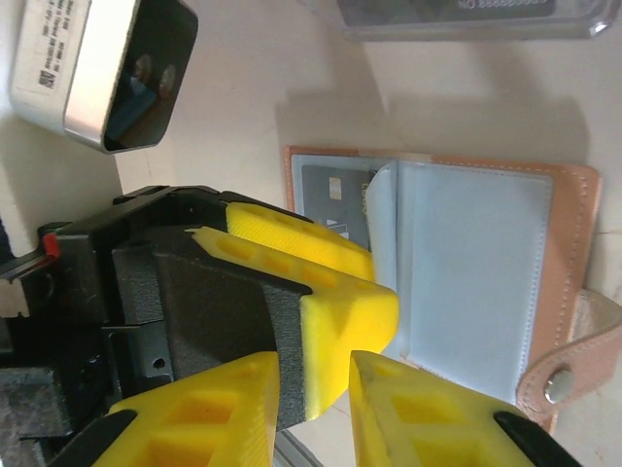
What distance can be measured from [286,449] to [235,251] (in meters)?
0.288

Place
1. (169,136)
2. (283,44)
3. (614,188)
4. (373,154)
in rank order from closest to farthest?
(614,188), (373,154), (283,44), (169,136)

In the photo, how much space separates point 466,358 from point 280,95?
6.83 inches

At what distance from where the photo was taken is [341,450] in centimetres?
27.0

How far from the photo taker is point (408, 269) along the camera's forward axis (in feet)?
0.553

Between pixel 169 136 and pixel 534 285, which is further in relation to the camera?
pixel 169 136

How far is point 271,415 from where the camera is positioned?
0.267 feet

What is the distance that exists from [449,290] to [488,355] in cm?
2.9

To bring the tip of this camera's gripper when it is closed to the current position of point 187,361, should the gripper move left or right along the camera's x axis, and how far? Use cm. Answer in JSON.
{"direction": "left", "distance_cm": 3.1}

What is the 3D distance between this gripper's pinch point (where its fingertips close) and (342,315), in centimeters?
1.5

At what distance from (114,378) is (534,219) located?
0.135 metres

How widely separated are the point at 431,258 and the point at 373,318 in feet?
0.208

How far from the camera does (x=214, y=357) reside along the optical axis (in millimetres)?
92

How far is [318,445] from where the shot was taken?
0.294 metres

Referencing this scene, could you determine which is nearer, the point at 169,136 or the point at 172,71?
the point at 172,71

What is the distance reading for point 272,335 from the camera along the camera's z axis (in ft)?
0.296

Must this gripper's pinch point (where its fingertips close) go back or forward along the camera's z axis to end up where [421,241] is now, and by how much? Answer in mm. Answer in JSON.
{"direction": "forward", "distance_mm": 67}

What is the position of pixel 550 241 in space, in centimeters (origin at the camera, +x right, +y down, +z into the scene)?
(7.9, 0.3, 12.3)

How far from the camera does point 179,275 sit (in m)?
0.087

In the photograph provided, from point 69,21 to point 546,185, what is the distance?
0.463ft

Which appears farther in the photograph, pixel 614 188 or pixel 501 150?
pixel 501 150

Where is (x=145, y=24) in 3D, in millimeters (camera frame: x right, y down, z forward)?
(-41, -53, 96)

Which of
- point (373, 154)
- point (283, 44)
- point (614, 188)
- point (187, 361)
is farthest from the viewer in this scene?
point (283, 44)

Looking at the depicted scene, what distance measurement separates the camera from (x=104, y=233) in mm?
97

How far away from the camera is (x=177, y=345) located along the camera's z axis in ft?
0.301

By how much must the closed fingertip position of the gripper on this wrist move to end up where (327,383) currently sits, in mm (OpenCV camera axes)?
(3, 4, 1)

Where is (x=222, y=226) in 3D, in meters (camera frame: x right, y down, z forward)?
(-0.032, -0.003, 0.140)
